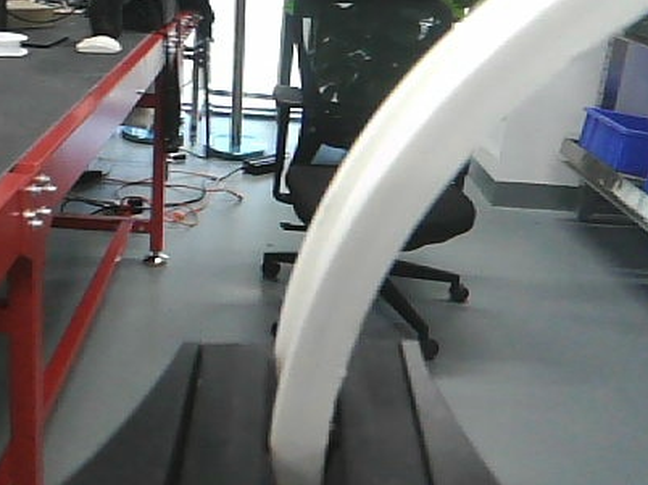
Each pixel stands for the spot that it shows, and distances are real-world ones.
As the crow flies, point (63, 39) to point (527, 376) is 4.8 ft.
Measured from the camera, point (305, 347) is 0.3 ft away.
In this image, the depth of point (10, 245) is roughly 3.3 ft.
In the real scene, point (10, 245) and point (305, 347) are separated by 3.3 ft, point to point.
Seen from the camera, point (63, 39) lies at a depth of 6.3 ft.
